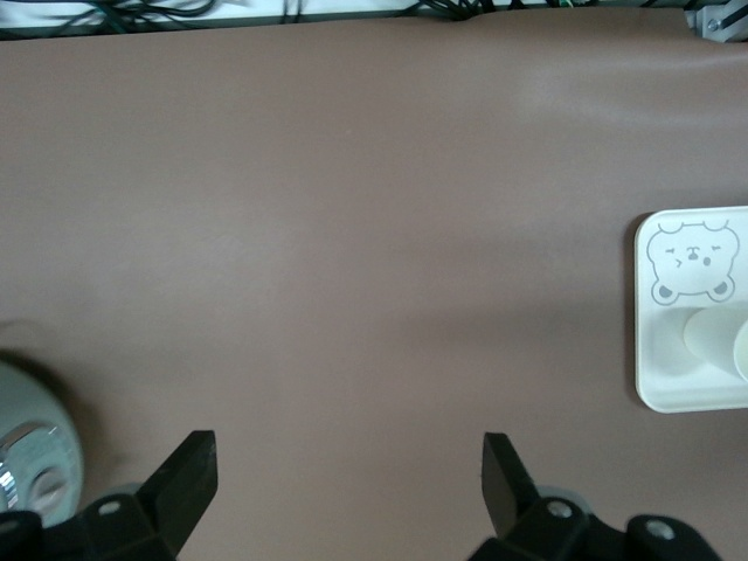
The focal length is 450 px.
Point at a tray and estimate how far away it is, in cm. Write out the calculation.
Location: (655, 386)
Edge pixels: (691, 209), (691, 410)
Span in pixels = 410 - 209 = 201 px
Actual span ~ 22.3 cm
Distance from the camera = focal length * actual span / span in pixels = 450 * 22.3 / 201 = 49.9 cm
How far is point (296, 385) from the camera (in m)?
0.495
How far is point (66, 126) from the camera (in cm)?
47.0
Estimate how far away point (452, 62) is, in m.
0.476
